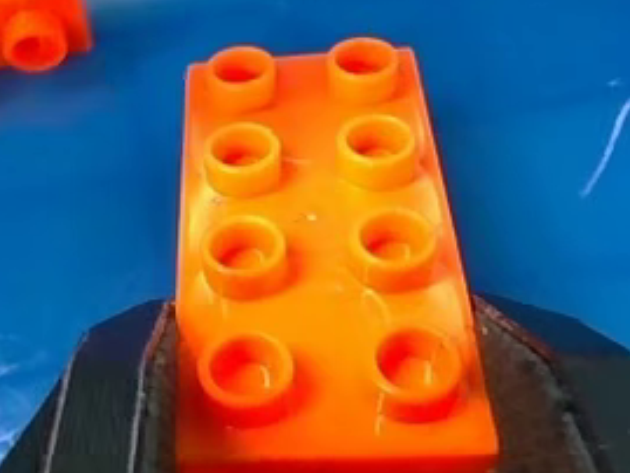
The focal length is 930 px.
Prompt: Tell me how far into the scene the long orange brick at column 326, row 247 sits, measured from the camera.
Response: Roughly 10 cm.

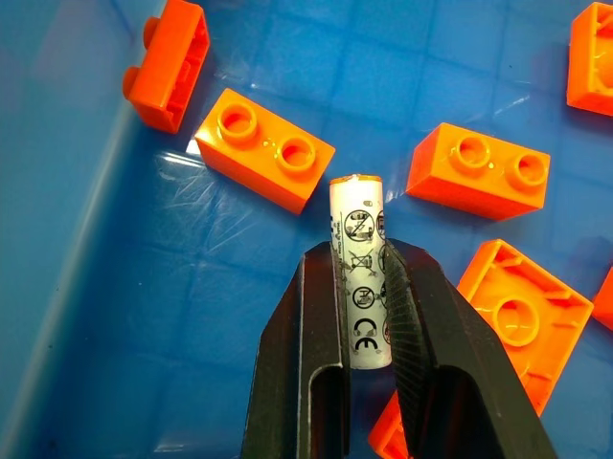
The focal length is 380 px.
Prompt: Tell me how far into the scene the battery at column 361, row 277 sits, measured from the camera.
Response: Roughly 9 cm.

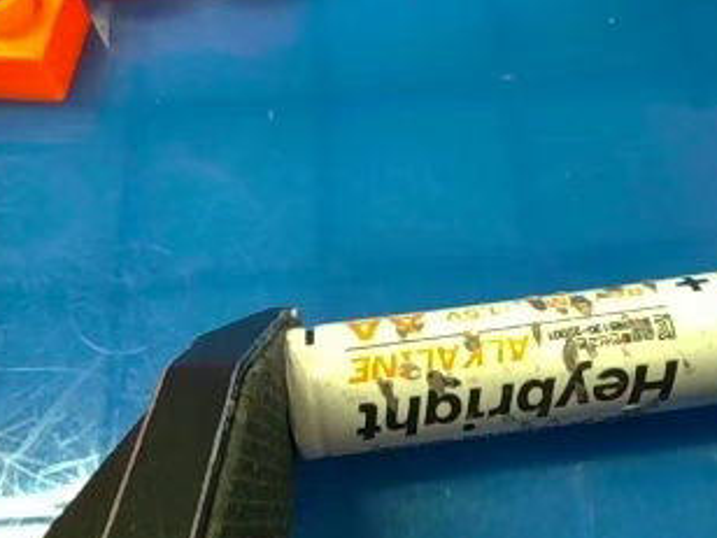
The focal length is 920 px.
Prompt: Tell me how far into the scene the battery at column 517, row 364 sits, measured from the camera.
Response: Roughly 9 cm.

